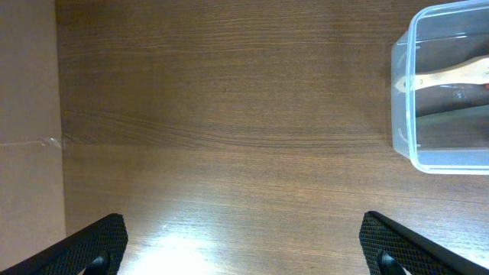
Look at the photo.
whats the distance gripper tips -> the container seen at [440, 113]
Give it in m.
0.392 meters.
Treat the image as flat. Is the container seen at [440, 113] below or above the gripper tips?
Above.
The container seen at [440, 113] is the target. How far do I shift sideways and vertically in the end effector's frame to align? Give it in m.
0.283 meters right and 0.052 meters down.
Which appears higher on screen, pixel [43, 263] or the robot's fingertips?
The robot's fingertips.
